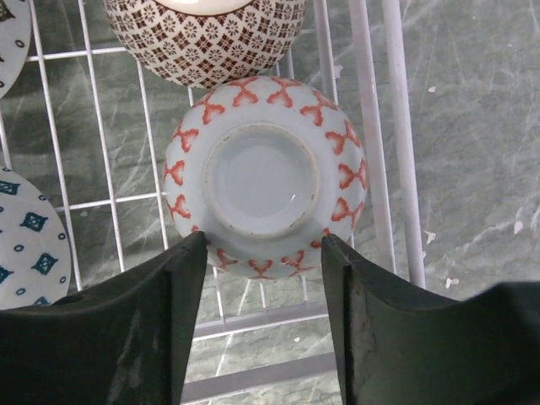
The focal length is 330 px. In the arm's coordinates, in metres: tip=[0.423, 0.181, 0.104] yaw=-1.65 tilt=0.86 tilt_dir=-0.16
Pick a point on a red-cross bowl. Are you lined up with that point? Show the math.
Red-cross bowl: pixel (262, 177)
Going straight down, the gripper lands at: (269, 237)
Offset right in the picture ≈ -0.003 m
Offset up in the picture ≈ 0.027 m
Picture right, in the arm's axes = (cos(yaw), sin(yaw)) = (cos(-1.65), sin(-1.65)) = (-0.079, -0.997)
Picture up, in the arm's axes = (-sin(yaw), cos(yaw)) = (0.997, -0.079)
Move = offset right × picture right + offset up × picture up = -0.003 × (-0.079, -0.997) + 0.027 × (0.997, -0.079) = (0.027, 0.001) m
Target = tip + move = (0.423, 0.181) + (0.027, 0.001) = (0.450, 0.182) m
Length of the move = √(0.027² + 0.001²) = 0.027 m
Lined up (within 0.02 m)? 0.027 ≥ 0.02, so no
